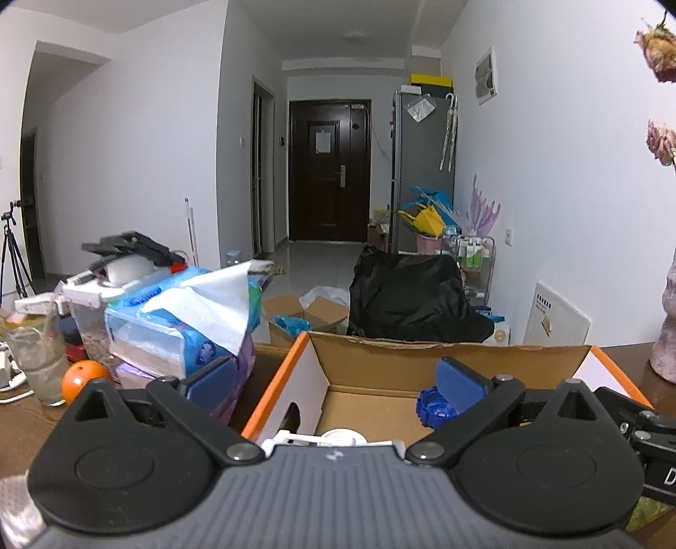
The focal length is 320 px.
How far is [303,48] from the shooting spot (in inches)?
126.46

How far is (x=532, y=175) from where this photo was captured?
4.025 ft

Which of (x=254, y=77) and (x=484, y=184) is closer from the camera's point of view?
(x=484, y=184)

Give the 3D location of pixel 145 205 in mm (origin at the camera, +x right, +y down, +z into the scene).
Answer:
(-1676, -672, 2354)

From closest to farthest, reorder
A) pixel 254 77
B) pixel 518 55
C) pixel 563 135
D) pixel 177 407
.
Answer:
pixel 177 407, pixel 563 135, pixel 518 55, pixel 254 77

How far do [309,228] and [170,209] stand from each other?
241.5cm

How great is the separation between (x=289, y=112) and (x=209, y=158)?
7.722 ft

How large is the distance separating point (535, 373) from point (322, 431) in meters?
0.231

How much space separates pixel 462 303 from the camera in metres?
1.236

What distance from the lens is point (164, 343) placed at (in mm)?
212

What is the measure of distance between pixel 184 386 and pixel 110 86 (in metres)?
3.469

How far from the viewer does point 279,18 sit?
7.756 feet

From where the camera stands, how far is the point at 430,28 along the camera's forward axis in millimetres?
2234

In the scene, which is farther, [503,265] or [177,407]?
[503,265]

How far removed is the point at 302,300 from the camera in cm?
203.3

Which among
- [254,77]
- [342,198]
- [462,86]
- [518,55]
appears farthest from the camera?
[342,198]

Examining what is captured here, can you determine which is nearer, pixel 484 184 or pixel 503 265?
pixel 503 265

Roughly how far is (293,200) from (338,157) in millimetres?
899

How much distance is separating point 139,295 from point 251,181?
3185 mm

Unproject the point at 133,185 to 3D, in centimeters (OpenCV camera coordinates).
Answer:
(-181.5, -85.7, 230.6)

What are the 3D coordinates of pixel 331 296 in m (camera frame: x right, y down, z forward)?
(-0.036, 0.097, 2.085)

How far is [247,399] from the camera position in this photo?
305mm

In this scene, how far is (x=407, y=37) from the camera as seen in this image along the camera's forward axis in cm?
272.4
